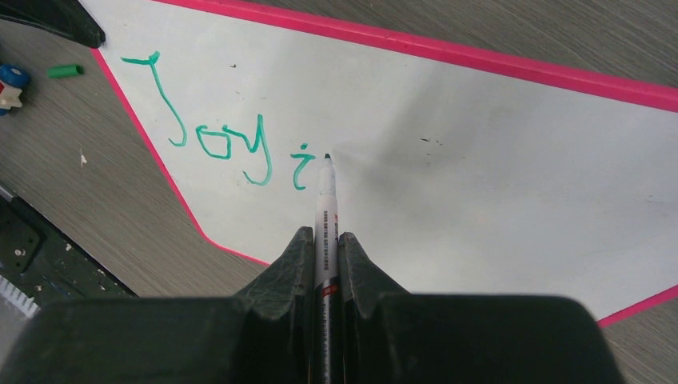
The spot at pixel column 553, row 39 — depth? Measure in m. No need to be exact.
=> 0.32 m
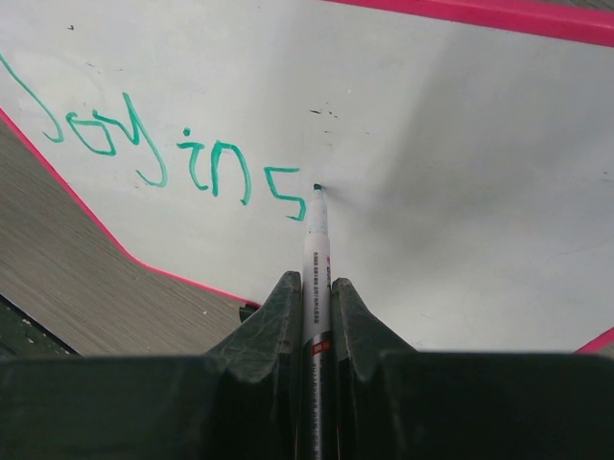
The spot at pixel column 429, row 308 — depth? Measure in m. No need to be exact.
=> 0.25 m
